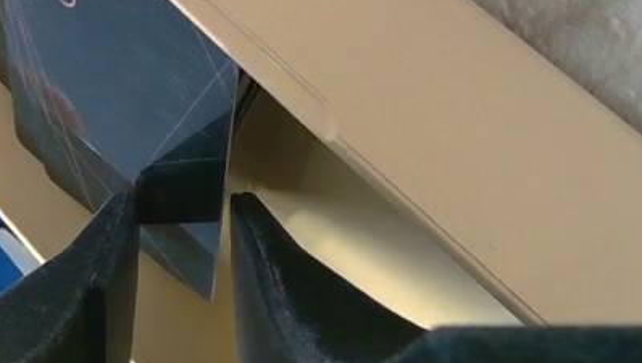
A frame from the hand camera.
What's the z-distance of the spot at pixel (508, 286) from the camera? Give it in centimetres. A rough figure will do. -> About 8 cm from the camera.
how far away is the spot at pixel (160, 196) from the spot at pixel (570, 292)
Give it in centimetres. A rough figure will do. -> I get 8 cm.
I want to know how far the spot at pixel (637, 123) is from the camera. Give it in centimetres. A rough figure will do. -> Roughly 11 cm.
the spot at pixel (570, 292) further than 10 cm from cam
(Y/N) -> N
